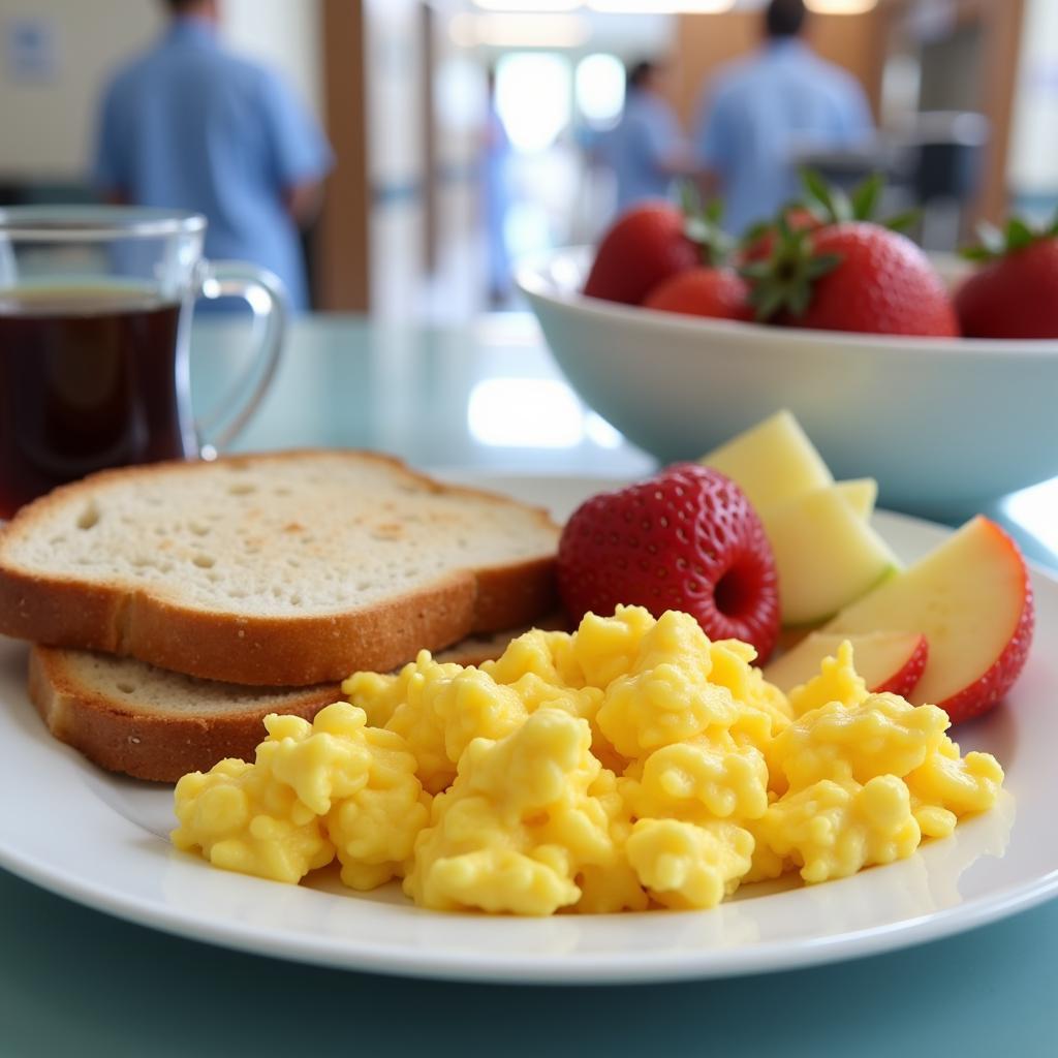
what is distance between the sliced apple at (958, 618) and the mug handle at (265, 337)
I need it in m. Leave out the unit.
0.240
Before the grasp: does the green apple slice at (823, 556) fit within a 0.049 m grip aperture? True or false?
true
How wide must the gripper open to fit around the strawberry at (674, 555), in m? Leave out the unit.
0.045
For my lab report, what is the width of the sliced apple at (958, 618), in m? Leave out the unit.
0.041
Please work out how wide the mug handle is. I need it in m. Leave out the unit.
0.029
